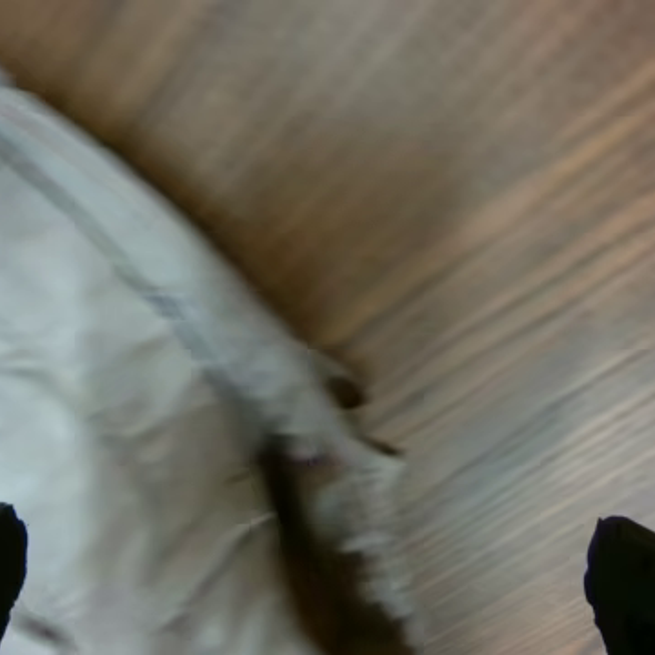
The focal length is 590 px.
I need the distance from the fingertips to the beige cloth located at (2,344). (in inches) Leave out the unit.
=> 6.0
